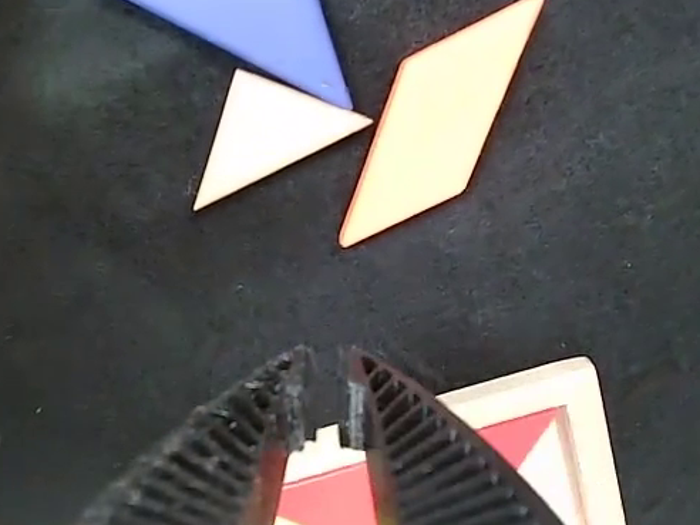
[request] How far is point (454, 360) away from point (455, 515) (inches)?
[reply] 4.1
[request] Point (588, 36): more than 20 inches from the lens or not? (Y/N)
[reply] N.
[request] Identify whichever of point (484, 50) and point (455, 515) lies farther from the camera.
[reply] point (484, 50)
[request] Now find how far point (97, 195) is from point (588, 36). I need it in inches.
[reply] 5.3
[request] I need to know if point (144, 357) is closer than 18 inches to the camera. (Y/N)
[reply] Y.
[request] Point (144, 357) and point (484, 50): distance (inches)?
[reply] 4.9
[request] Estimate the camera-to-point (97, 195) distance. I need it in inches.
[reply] 6.7
